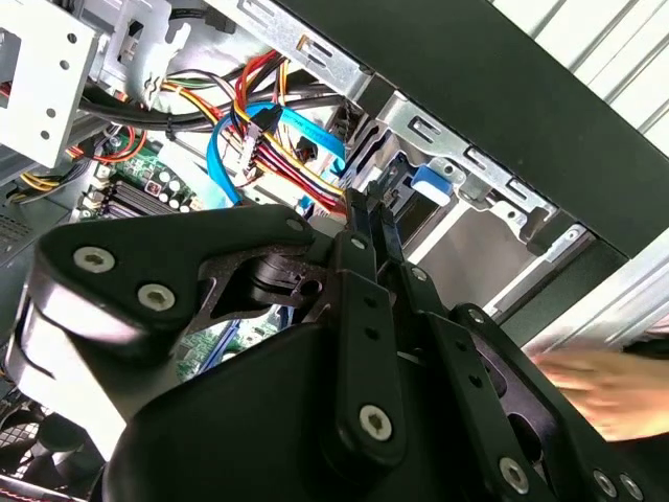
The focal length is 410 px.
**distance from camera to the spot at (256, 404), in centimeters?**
6.7 cm.

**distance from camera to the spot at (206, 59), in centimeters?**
29.2 cm.

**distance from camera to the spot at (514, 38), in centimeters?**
13.0 cm.

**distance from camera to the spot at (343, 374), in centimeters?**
7.0 cm.

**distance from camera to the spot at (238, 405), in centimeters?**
6.5 cm.

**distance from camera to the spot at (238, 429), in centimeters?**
6.2 cm.

